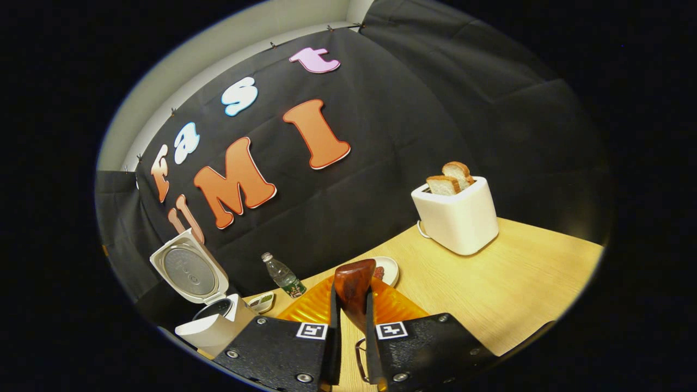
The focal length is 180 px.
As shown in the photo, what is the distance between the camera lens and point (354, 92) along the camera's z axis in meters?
0.566

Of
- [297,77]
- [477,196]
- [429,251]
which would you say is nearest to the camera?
[477,196]

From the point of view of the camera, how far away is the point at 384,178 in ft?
2.018

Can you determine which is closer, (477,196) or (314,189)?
(477,196)

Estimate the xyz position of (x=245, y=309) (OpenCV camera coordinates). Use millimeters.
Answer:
(-261, 311, 294)

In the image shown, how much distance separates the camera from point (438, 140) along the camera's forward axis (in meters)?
0.599

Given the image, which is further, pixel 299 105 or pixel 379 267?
pixel 299 105

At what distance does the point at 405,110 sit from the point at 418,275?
25.14 inches

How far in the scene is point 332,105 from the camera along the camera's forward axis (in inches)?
22.37

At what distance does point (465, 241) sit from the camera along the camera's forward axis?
281 mm

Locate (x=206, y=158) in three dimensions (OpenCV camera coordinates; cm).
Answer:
(-61.7, -20.0, 54.2)

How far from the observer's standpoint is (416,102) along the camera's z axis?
573 millimetres

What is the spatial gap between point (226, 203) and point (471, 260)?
811mm

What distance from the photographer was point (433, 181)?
34.1 cm

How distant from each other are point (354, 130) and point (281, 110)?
0.298 metres

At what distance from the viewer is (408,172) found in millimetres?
616

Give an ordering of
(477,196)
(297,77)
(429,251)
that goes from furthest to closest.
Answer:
1. (297,77)
2. (429,251)
3. (477,196)

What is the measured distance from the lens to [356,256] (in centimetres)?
64.0

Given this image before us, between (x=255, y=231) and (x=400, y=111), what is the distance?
77.4 centimetres

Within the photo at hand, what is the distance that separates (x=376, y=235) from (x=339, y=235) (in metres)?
0.137

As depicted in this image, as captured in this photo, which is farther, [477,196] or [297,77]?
[297,77]

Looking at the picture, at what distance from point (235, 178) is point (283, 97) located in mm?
410

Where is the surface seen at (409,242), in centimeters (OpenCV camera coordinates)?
(18.2, 14.9, 51.1)
